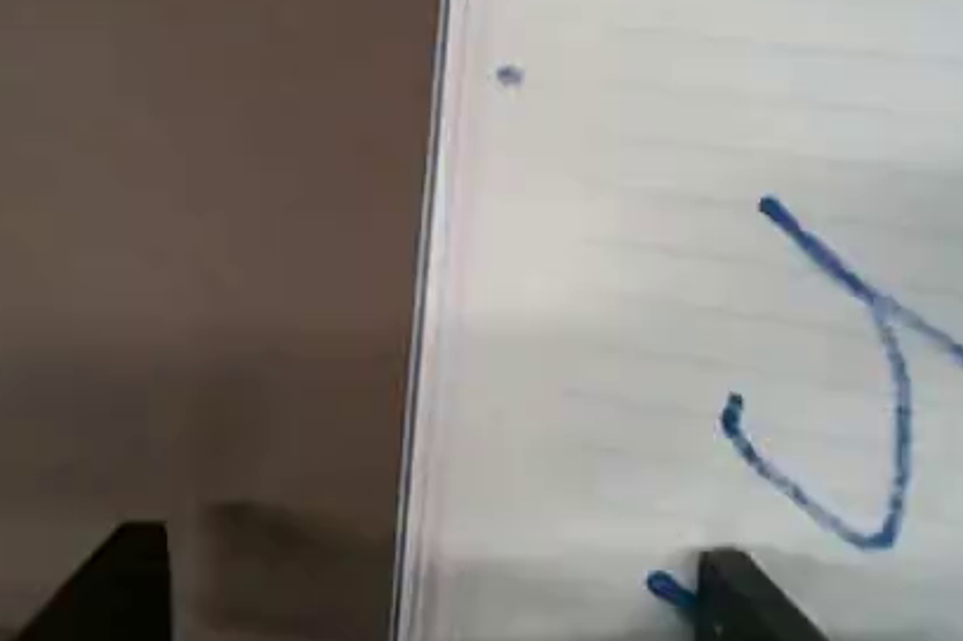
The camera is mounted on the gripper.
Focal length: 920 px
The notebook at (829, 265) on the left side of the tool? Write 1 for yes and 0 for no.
0

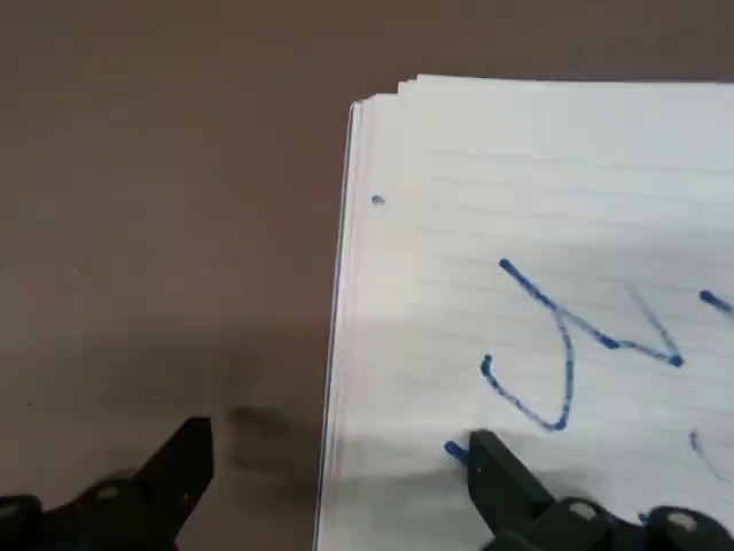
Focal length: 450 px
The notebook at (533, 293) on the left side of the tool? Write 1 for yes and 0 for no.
0

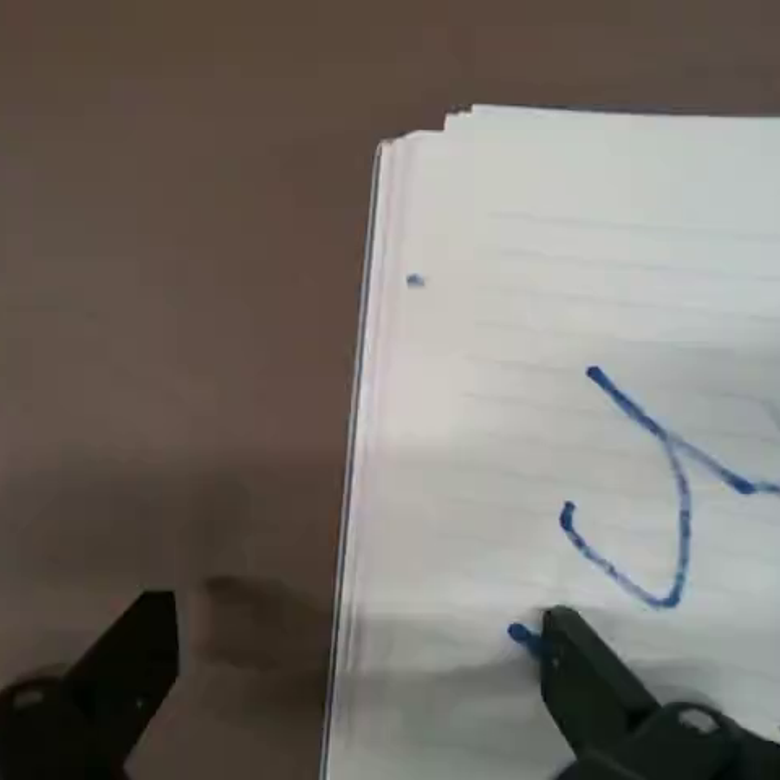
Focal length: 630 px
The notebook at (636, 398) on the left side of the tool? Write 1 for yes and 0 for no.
0

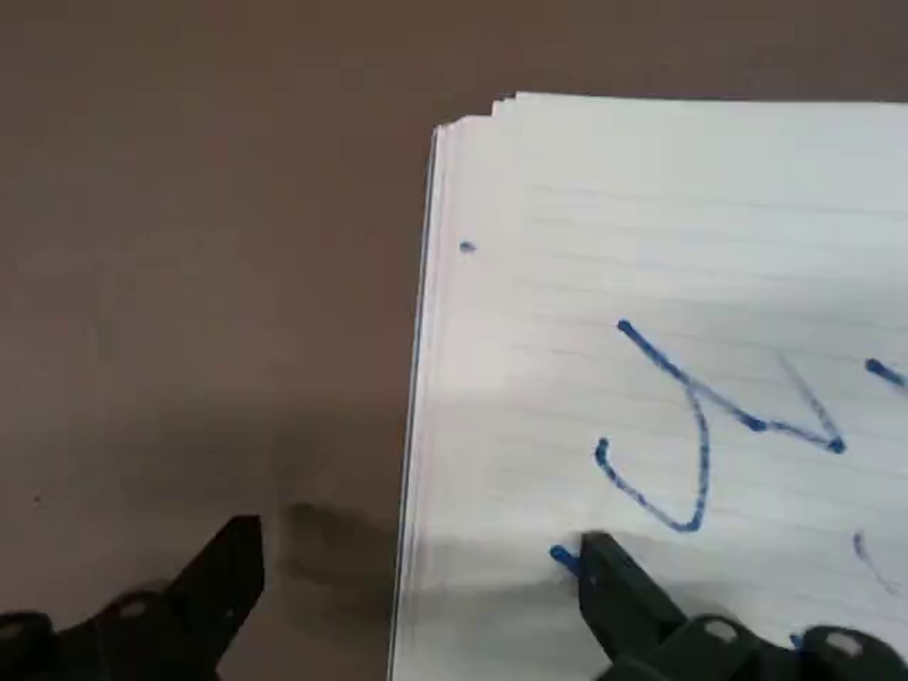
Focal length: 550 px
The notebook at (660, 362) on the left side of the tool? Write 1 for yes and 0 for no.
0

